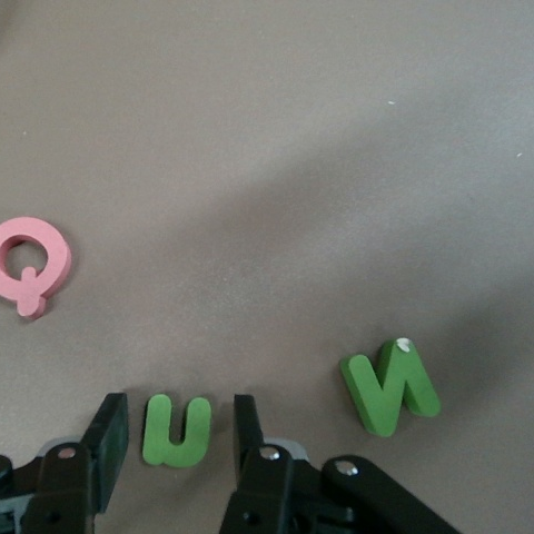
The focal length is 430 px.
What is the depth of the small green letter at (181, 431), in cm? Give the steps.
Real size ≈ 2.3 cm
Edges: (145, 428), (209, 434)
Apparent size = √((209 - 145)² + (434 - 428)²) = 64 px
Depth = focal length × real size / apparent size = 430 × 2.3 / 64 = 15.5 cm
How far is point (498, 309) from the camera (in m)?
0.187
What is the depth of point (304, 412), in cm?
16.7
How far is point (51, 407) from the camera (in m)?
0.157
